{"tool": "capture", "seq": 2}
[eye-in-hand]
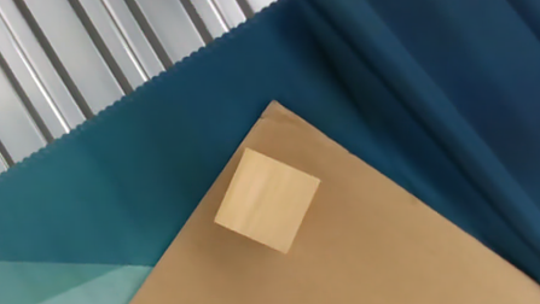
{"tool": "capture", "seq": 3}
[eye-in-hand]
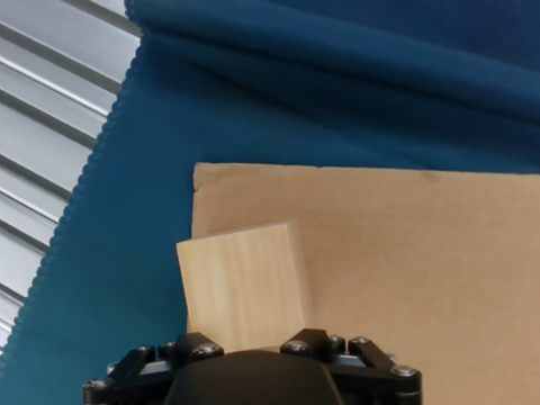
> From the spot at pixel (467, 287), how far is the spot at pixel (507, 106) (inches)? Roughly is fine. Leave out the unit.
4
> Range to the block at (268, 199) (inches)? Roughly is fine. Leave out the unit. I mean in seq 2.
16
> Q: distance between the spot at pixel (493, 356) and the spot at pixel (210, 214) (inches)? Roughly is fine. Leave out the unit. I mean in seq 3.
7
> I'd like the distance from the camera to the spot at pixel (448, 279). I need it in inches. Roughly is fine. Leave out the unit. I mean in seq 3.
12
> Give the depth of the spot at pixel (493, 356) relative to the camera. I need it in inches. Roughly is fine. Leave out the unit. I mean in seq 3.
12
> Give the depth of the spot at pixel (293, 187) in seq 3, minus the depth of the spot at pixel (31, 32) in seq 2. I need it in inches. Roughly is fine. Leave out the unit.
-5
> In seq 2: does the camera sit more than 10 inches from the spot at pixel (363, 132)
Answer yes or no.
Yes.
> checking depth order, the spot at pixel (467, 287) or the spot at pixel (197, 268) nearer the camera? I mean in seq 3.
spot at pixel (197, 268)
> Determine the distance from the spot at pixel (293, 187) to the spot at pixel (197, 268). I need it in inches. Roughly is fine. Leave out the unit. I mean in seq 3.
4
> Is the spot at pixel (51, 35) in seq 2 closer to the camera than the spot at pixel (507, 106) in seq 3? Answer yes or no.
No.
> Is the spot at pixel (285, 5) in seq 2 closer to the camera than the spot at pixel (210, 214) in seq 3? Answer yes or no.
No.
